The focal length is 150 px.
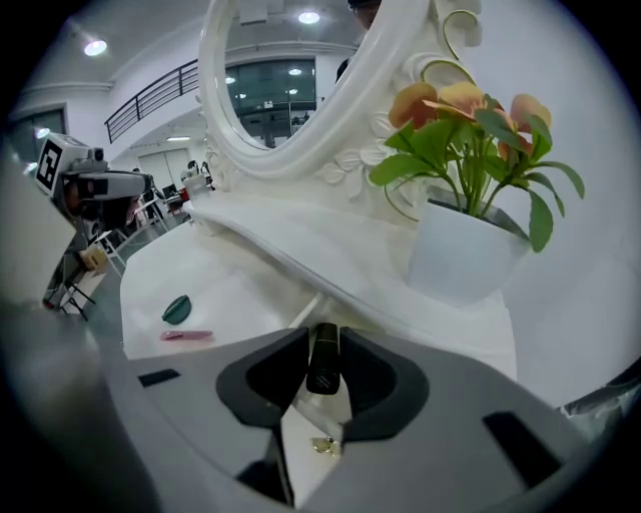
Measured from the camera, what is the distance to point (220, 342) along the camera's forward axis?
15.7 centimetres

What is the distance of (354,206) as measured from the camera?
0.209m

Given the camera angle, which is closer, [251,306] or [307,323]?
[307,323]

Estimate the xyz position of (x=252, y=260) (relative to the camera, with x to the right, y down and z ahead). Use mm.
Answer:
(-146, 10, 292)

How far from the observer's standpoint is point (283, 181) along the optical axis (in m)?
0.256

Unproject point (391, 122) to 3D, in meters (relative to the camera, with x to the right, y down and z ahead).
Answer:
(0.048, -0.097, 0.084)

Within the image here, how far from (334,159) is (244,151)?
0.704 ft

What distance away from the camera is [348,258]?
0.471ft

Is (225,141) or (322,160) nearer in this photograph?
(322,160)

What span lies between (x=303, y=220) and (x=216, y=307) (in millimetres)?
190

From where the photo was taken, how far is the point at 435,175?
78 millimetres

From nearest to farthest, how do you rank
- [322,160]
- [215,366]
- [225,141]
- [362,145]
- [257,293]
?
1. [215,366]
2. [362,145]
3. [322,160]
4. [257,293]
5. [225,141]

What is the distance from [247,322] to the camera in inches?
7.23

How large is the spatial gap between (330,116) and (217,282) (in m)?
0.312

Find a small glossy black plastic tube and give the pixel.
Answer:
(324, 360)

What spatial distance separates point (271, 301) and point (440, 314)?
205 millimetres

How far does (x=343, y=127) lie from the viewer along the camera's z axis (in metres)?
0.147

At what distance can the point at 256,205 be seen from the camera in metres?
0.280
